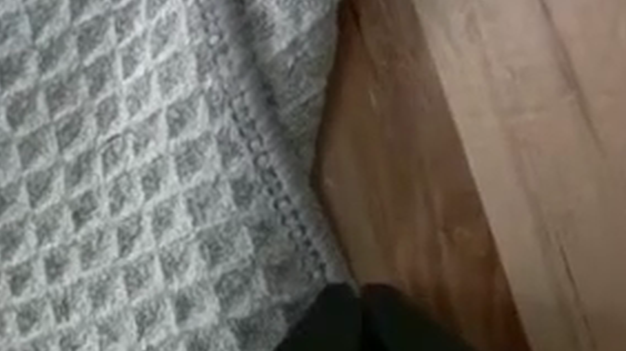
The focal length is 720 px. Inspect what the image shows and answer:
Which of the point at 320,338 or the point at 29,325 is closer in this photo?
the point at 320,338

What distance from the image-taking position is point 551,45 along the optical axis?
9.3 cm

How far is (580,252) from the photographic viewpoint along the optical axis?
0.091 meters

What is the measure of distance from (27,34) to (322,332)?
0.064 meters

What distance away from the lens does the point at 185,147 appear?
0.329 ft

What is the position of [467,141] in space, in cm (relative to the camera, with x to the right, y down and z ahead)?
(2.0, -0.4, 9.6)

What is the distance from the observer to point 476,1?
3.79 inches

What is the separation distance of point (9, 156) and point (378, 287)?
0.060m

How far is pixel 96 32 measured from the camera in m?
0.106

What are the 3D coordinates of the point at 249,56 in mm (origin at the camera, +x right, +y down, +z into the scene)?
(-9, -16, 99)

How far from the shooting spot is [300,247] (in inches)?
3.82

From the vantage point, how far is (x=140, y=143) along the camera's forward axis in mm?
103

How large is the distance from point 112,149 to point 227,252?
2.4cm

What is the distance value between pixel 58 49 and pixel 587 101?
75 millimetres

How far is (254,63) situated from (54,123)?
1.30 inches

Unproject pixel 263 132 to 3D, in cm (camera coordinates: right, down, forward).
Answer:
(-0.7, -0.6, 9.8)

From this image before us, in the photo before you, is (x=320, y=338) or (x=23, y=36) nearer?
(x=320, y=338)

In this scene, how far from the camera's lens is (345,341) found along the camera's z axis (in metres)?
0.084

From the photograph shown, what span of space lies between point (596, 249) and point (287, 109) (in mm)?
44

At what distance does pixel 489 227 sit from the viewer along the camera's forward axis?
0.094m
